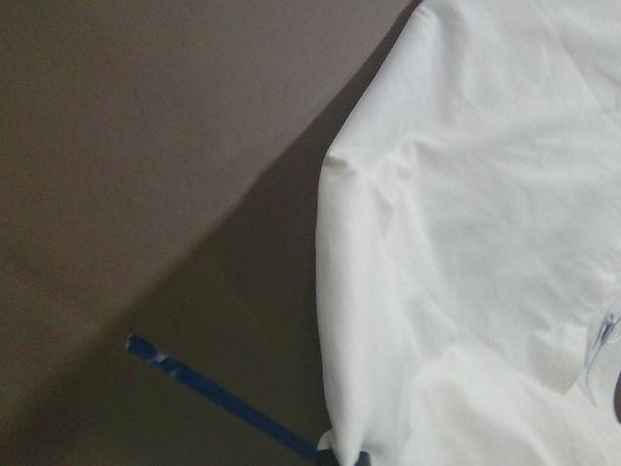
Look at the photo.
As far as I can tell, the point at (138, 310) is 24.7 centimetres from the camera.
The point at (63, 234) is at a depth of 23.2 centimetres.
The point at (195, 224) is at a depth of 25.2 centimetres.
The photo places the point at (197, 51) at a depth of 24.4 centimetres.
The segment joining the point at (138, 310) and the point at (195, 224) has a length of 5.6 centimetres.
The point at (99, 95) lies at roughly 23.2 centimetres from the camera.
